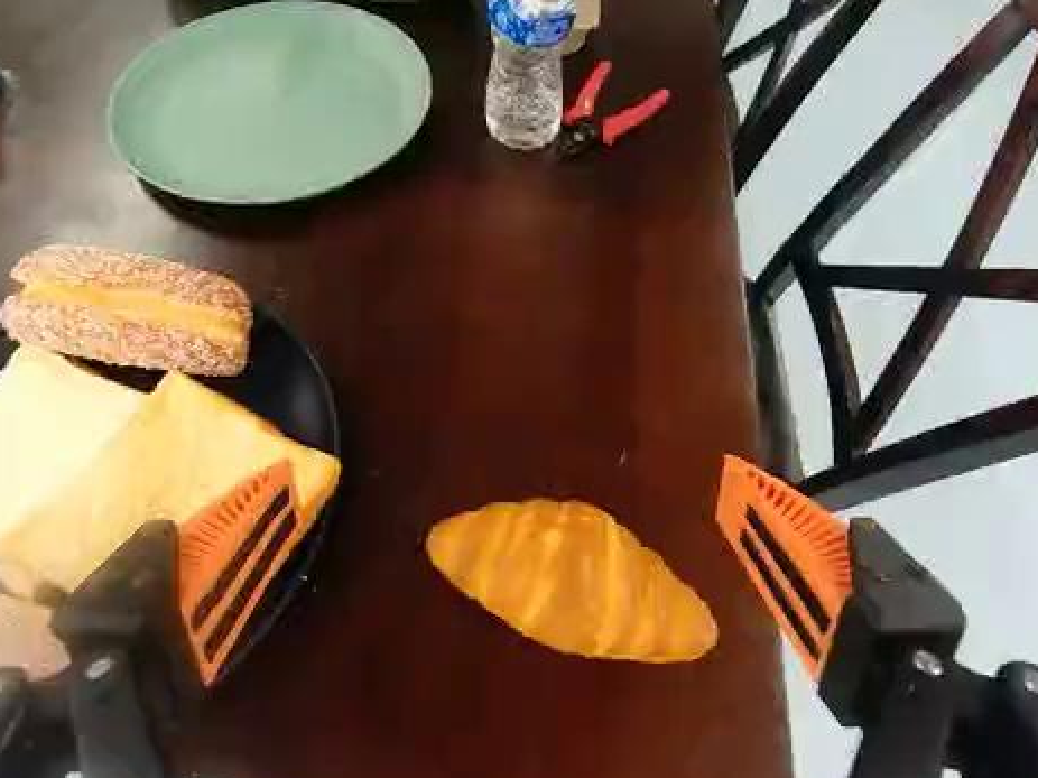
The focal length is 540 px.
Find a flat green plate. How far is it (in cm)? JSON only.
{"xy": [270, 102], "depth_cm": 44.6}
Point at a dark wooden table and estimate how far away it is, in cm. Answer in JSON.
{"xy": [507, 344], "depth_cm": 34.7}
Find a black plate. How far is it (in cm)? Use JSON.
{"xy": [310, 404], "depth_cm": 30.8}
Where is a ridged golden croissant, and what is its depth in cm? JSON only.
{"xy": [570, 579], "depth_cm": 23.8}
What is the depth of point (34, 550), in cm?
24.1
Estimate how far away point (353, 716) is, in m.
0.248
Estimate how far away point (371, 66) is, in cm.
46.7
